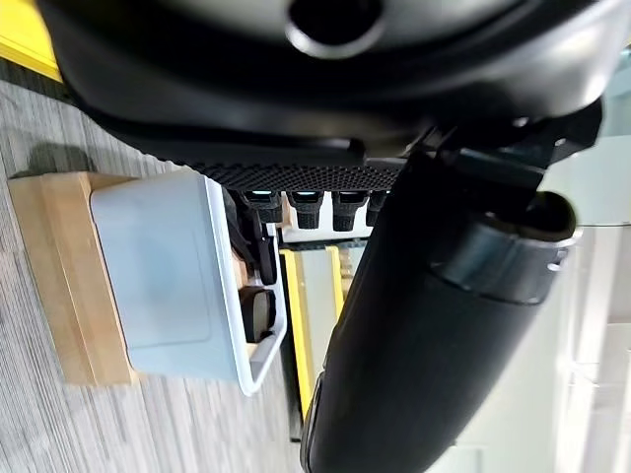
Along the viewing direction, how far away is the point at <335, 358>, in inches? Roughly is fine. 3 in
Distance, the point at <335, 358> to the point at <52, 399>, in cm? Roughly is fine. 92 cm
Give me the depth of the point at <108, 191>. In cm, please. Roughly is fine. 64 cm
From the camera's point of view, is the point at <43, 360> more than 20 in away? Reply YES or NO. YES
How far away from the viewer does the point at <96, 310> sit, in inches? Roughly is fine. 27 in
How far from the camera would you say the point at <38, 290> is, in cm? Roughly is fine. 66 cm
